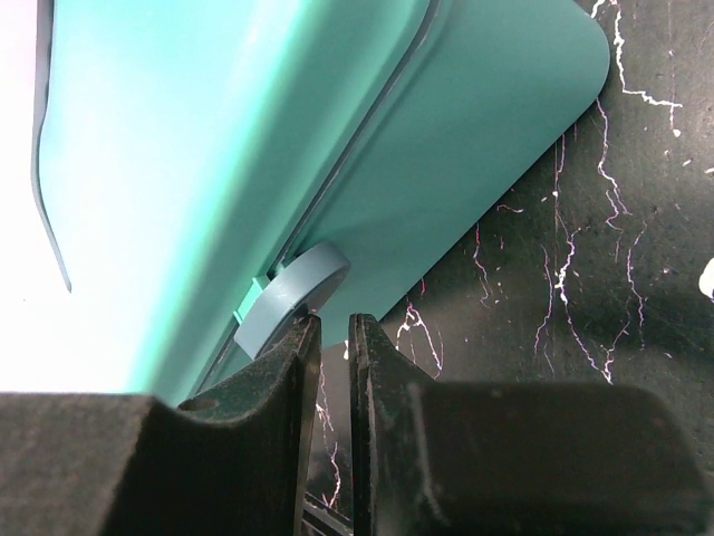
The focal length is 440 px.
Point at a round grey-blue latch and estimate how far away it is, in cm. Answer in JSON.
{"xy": [304, 287], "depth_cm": 12.7}
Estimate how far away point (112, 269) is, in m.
0.157
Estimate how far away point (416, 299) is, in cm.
25.7
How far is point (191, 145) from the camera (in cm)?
10.2
